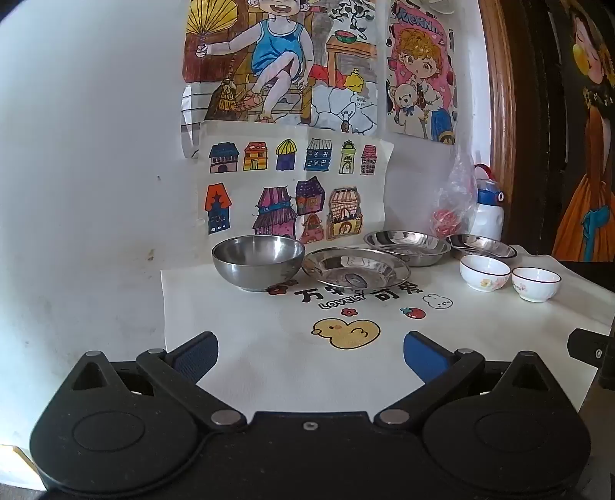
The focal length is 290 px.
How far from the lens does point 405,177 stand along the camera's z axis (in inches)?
23.60

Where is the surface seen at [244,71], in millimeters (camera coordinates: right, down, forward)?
(-105, -312, 379)

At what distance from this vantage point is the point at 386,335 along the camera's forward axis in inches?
11.43

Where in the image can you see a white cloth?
[230, 308]

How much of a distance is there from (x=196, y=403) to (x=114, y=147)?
16.96 inches

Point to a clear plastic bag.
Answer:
(451, 192)

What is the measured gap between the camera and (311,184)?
1.644 feet

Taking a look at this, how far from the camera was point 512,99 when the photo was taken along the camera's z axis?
20.35 inches

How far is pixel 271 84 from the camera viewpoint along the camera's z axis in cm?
40.6

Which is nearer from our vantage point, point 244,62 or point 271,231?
point 244,62

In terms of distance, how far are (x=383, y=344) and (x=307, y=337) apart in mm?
78

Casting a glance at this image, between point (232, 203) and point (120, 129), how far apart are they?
22.6 cm

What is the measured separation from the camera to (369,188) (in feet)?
1.86

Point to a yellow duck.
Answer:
(346,333)

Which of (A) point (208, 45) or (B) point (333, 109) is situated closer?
(A) point (208, 45)

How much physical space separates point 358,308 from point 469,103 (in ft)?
2.30

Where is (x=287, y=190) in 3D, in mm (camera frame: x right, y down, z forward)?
(-39, -129, 484)

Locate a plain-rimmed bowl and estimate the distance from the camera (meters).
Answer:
(535,283), 0.316 meters

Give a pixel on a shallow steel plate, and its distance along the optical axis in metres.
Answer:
[355, 269], 0.451 metres

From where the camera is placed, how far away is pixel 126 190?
363 millimetres

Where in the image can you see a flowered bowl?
(485,272)

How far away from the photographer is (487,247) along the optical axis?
0.53 meters

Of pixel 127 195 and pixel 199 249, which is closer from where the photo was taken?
pixel 127 195
